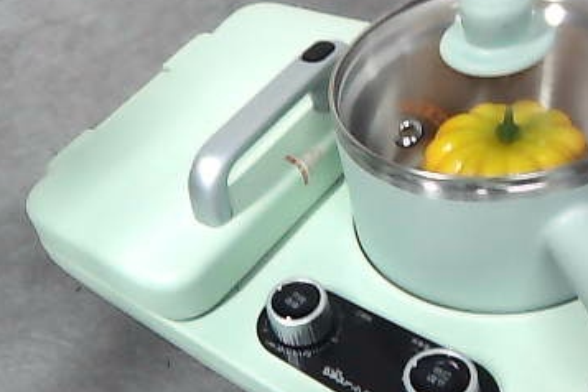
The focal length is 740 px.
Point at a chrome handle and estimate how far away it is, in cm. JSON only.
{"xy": [305, 76], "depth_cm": 43.1}
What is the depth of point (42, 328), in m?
0.54
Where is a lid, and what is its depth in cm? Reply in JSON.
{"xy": [562, 114], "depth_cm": 37.8}
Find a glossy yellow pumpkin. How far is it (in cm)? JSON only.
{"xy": [522, 135], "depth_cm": 37.3}
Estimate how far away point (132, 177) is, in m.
0.48
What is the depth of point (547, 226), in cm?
32.8
